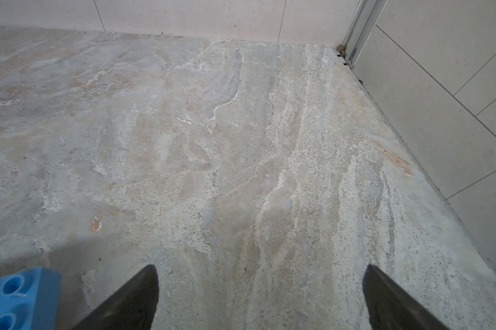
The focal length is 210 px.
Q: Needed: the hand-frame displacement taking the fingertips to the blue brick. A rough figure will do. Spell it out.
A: Left: thirteen centimetres, down: two centimetres and forward: zero centimetres
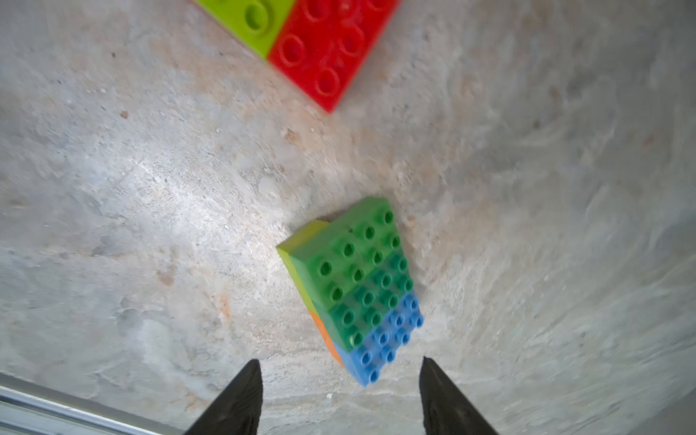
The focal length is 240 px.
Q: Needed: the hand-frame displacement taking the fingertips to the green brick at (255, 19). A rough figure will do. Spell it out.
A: Left: three centimetres, up: eleven centimetres and forward: six centimetres
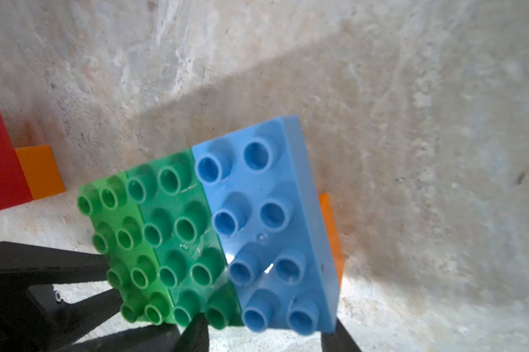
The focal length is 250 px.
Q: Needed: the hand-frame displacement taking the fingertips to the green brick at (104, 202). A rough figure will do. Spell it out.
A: Left: seven centimetres, up: three centimetres and forward: three centimetres
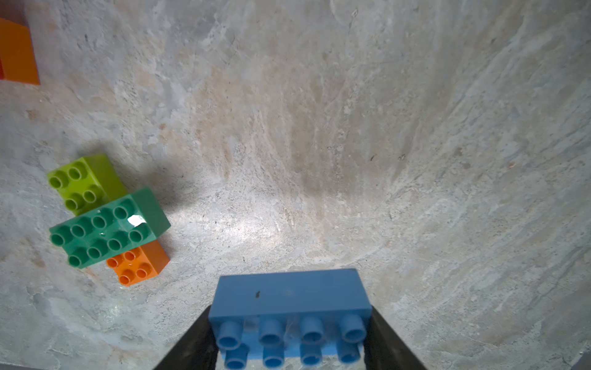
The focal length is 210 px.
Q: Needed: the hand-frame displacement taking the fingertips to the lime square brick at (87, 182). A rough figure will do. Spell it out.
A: Left: fourteen centimetres, up: three centimetres and forward: seven centimetres
